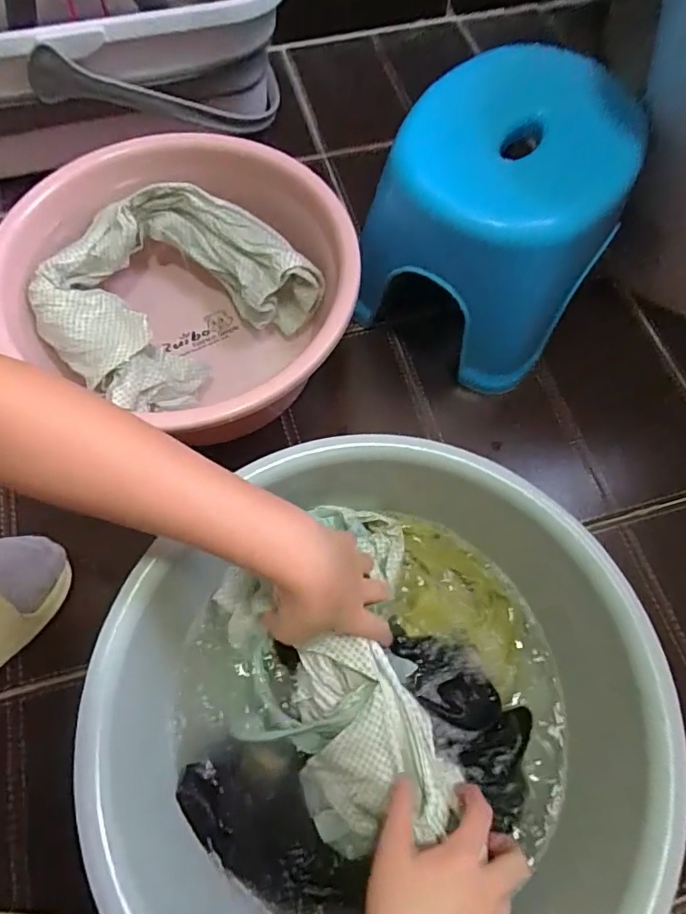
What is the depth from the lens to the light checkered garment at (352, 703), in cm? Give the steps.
Edges: (334, 505), (417, 842)
Actual size across the line of sight ~ 28.1 cm
Size in the image = sqrt((417 - 334)**2 + (842 - 505)**2) = 347 px
Focal length ~ 530 px
Distance from the camera = focal length * actual size / size in the image = 530 * 28.1 / 347 = 42.9 cm
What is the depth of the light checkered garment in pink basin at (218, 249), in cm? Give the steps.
Edges: (85, 384), (268, 224)
Actual size across the line of sight ~ 24.8 cm
Size in the image = sqrt((268 - 85)**2 + (384 - 224)**2) = 243 px
Distance from the camera = focal length * actual size / size in the image = 530 * 24.8 / 243 = 54.1 cm
